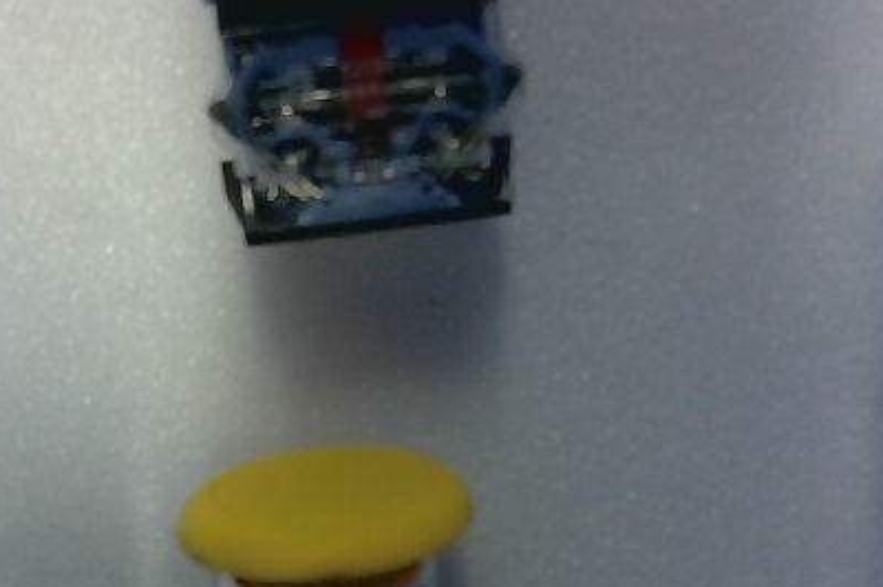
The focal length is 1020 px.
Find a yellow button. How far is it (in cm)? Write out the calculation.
Location: (330, 515)
Endpoints: (182, 530), (468, 498)
Span in pixels = sqrt((468 - 182)^2 + (530 - 498)^2) = 288 px
Physical span: about 4.2 cm
Depth = focal length * physical span / span in pixels = 1020 * 4.2 / 288 = 14.9 cm
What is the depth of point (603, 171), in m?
0.151
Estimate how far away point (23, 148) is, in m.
0.148
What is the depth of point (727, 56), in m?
0.148
